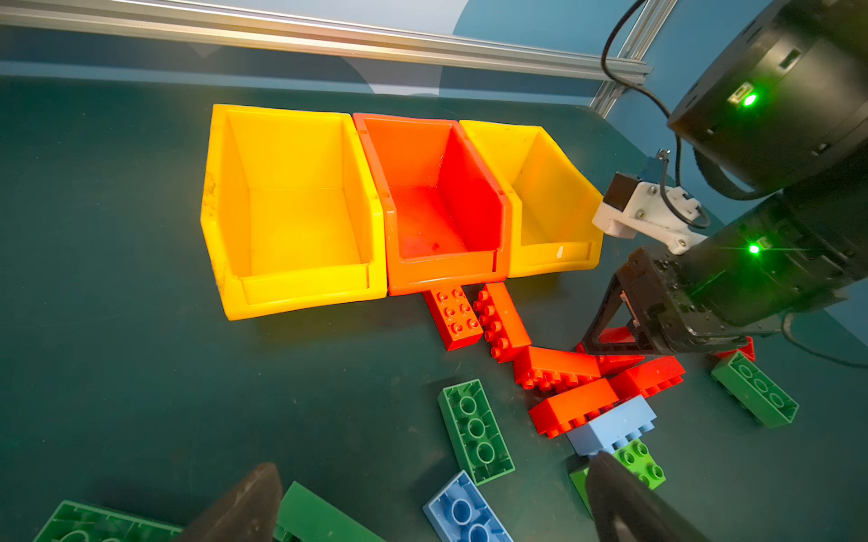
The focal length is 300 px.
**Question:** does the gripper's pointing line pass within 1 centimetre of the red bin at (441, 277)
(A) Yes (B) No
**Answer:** B

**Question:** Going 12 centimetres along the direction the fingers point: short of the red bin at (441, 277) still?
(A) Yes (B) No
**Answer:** A

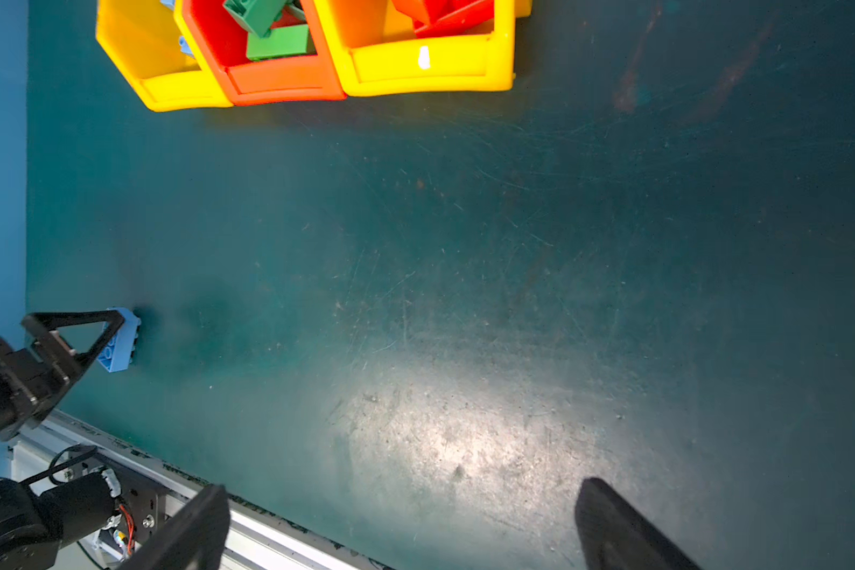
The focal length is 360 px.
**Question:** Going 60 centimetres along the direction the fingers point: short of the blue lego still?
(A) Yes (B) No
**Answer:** B

